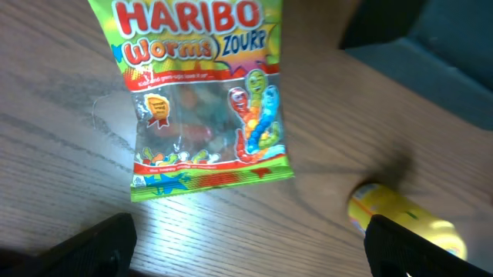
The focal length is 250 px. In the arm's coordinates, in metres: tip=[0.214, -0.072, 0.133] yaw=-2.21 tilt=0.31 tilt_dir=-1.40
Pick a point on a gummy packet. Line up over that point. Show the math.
Gummy packet: at (196, 47)
Spot straight below the gripper: (217, 147)
Error right in the picture ≈ -0.014 m
Error up in the picture ≈ 0.077 m
Picture right, in the arm's axes = (cos(yaw), sin(yaw)) = (cos(-2.21), sin(-2.21)) = (-0.597, -0.803)
Picture up, in the arm's axes = (-sin(yaw), cos(yaw)) = (0.803, -0.597)
Move = error right × picture right + error up × picture up = -0.014 × (-0.597, -0.803) + 0.077 × (0.803, -0.597) = (0.070, -0.035) m
Target = tip + move = (0.214, -0.072) + (0.070, -0.035) = (0.284, -0.107) m
Length of the move = √(0.070² + (-0.035)²) = 0.078 m
Lined up to begin with (within 0.02 m)? 0.078 ≥ 0.02, so no
